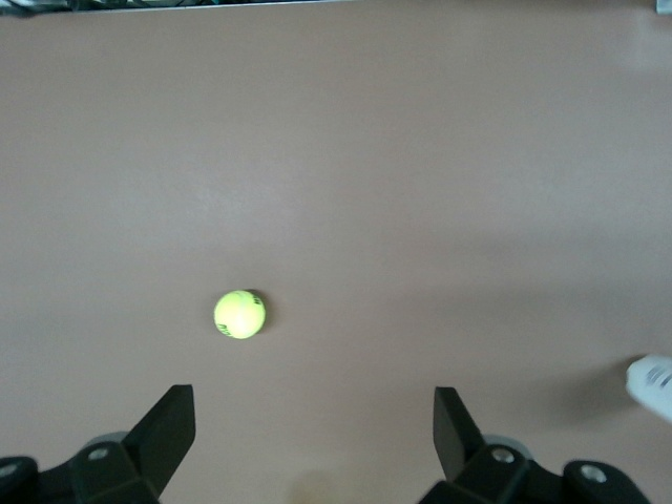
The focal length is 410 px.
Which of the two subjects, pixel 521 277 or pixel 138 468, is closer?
pixel 138 468

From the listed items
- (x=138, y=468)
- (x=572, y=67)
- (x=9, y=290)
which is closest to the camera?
(x=138, y=468)

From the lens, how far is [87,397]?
0.63 meters

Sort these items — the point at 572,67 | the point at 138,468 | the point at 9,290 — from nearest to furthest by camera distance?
the point at 138,468 < the point at 572,67 < the point at 9,290

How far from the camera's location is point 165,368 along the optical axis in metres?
0.62

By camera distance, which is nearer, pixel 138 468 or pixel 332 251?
pixel 138 468

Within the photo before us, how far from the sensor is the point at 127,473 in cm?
10.4

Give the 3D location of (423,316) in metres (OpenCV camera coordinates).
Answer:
(0.125, 0.089, 0.602)

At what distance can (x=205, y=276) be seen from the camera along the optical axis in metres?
0.61

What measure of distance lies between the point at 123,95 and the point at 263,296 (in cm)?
35.8

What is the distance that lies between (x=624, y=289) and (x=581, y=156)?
0.666ft

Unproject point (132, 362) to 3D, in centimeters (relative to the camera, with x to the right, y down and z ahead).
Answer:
(-31.9, 16.4, 62.6)

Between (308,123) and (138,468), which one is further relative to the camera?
(308,123)

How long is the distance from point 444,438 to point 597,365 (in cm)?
58.7

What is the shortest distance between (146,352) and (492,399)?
20.97 inches

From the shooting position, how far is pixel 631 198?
0.57 metres

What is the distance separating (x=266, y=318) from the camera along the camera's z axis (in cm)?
61.1

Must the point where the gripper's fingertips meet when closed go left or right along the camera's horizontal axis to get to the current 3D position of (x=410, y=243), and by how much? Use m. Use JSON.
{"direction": "right", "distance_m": 0.113}

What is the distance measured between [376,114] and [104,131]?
399 mm

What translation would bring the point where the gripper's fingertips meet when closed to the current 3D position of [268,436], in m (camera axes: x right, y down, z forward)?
(-0.100, 0.217, 0.465)

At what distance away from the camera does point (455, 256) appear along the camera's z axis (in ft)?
1.94

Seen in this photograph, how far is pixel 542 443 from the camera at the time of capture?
0.61 metres

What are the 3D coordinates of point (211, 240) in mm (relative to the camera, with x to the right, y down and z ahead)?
(-189, -23, 603)

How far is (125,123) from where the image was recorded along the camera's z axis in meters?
0.59

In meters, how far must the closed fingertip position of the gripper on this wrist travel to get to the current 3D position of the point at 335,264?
0.44

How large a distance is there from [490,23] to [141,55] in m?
0.50

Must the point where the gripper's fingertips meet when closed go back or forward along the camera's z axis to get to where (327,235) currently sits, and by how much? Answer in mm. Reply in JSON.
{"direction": "forward", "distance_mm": 431}
